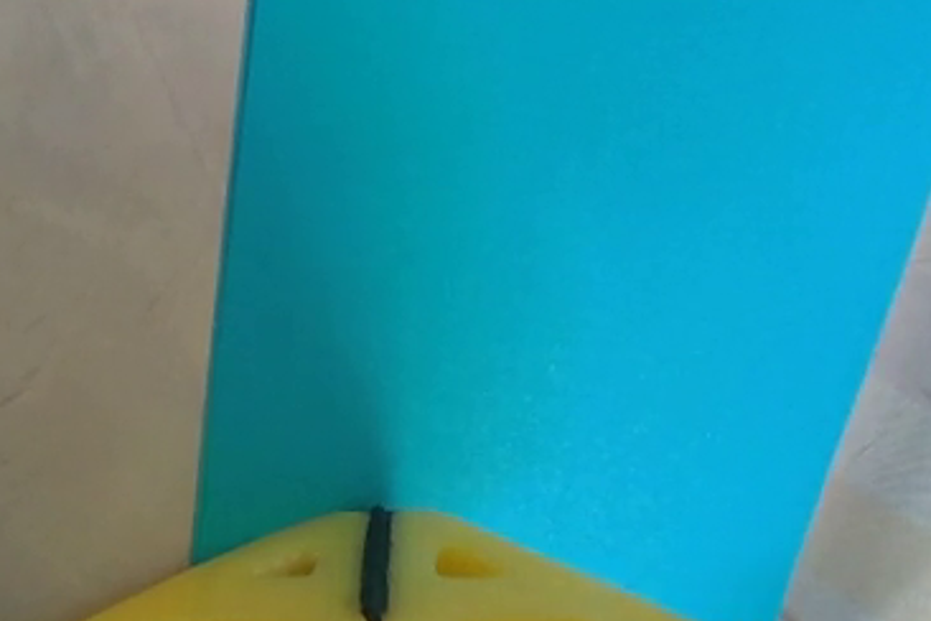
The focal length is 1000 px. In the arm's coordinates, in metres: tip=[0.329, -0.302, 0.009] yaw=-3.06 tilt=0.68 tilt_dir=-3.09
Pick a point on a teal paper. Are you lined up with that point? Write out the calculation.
Teal paper: at (621, 1)
Where the gripper would land if lowered vertically: (370, 567)
Offset right in the image ≈ 0.020 m
Offset up in the image ≈ 0.052 m
Image right, in the arm's axes = (cos(yaw), sin(yaw)) = (cos(-3.06), sin(-3.06)) = (-0.997, -0.082)
Image up, in the arm's axes = (-sin(yaw), cos(yaw)) = (0.082, -0.997)
Move = offset right × image right + offset up × image up = 0.020 × (-0.997, -0.082) + 0.052 × (0.082, -0.997) = (-0.016, -0.053) m
New position = tip + move = (0.329, -0.302) + (-0.016, -0.053) = (0.313, -0.355) m
Distance to move = √((-0.016)² + (-0.053)²) = 0.055 m
Lined up (within 0.02 m)? 0.055 ≥ 0.02, so no
